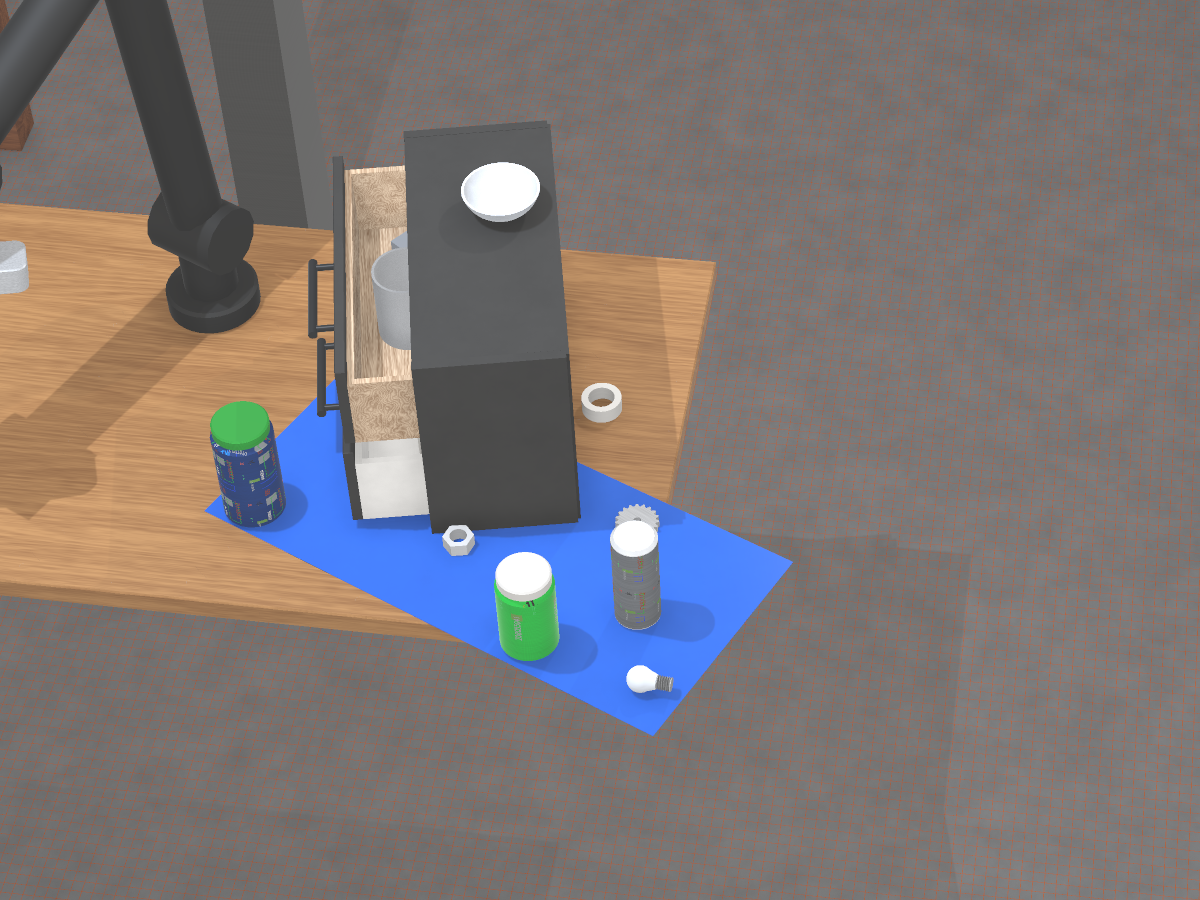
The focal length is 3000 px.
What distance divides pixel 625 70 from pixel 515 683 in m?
1.379

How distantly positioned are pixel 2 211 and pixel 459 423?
0.876 m

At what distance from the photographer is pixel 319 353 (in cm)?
360.2

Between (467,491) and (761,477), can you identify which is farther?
(761,477)

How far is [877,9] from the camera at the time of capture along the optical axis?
5.365 meters

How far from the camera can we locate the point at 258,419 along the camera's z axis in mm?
3432

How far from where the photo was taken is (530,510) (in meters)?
3.481

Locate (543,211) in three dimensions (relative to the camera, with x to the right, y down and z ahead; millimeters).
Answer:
(-65, -275, 3466)

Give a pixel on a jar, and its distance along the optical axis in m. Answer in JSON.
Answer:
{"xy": [247, 464], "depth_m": 3.432}

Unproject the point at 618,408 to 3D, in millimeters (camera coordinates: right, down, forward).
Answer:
(22, -50, 3608)

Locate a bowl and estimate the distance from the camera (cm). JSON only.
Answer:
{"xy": [500, 191], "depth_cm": 348.6}

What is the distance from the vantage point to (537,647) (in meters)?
3.341

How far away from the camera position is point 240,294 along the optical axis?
12.266 ft

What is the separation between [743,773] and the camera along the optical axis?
13.858 feet

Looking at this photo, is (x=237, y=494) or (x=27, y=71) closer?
(x=27, y=71)

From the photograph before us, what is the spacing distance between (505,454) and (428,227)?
0.920 feet

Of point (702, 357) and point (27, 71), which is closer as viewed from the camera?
point (27, 71)

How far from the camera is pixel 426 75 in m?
5.293

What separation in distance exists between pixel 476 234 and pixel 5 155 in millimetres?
1981
